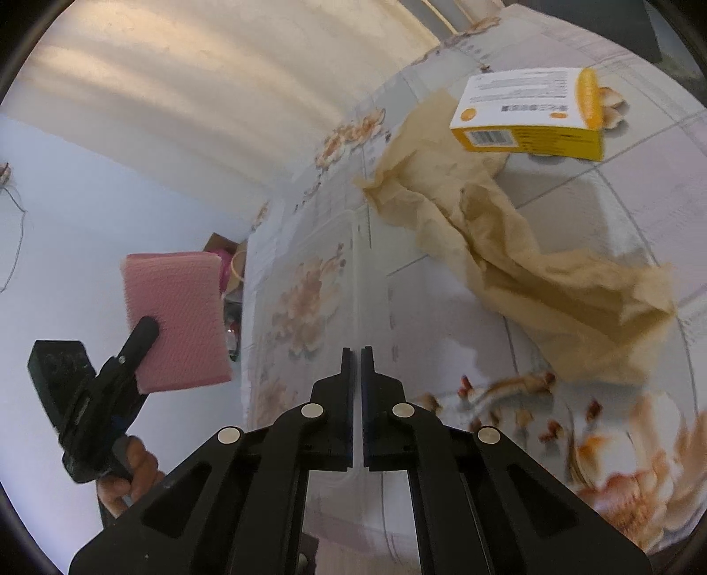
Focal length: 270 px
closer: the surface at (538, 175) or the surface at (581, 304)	surface at (581, 304)
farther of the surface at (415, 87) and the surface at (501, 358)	surface at (415, 87)
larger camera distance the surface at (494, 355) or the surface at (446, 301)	surface at (446, 301)
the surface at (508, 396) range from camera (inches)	4.6
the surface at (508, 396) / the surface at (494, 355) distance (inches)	1.0
